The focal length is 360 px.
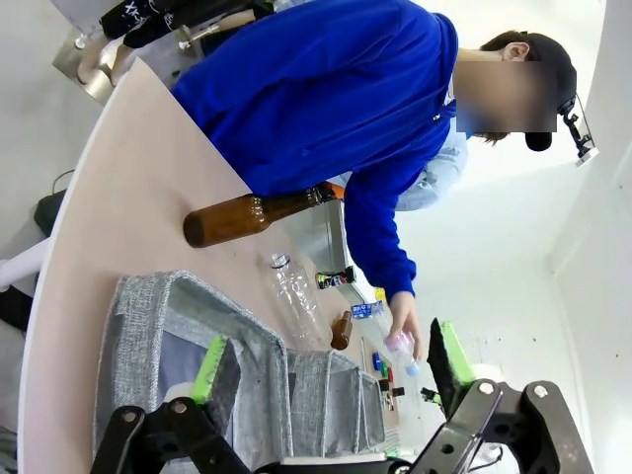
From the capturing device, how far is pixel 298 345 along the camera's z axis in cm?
76.1

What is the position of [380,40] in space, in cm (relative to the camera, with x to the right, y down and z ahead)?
(10.2, -32.5, 50.3)

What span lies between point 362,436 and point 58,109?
5.194ft

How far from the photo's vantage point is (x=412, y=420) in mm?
3302

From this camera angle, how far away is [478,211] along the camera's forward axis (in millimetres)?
2575

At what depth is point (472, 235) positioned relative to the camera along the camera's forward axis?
2885mm

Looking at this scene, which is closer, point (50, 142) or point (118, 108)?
point (118, 108)

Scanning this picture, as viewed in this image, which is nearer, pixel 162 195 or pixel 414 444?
pixel 162 195

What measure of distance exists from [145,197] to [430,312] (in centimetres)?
371.4

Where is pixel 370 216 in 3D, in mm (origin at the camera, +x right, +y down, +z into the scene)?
(126, -63, 836)

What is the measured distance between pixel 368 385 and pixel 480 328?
113.56 inches

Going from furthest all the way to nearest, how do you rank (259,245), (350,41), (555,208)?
(555,208) > (259,245) > (350,41)

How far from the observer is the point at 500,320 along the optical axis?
3.399m

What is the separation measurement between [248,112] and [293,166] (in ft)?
0.497

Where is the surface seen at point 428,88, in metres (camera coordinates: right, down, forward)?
(0.210, -0.293, 0.610)

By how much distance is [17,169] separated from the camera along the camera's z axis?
889mm

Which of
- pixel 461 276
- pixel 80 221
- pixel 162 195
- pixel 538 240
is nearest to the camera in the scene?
pixel 80 221

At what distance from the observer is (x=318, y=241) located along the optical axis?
2.287 m

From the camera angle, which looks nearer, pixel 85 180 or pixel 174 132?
pixel 85 180

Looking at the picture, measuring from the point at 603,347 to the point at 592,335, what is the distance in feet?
0.732

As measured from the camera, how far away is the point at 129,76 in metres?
0.403

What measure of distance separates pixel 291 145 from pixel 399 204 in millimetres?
726

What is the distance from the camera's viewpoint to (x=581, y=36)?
1.378 m
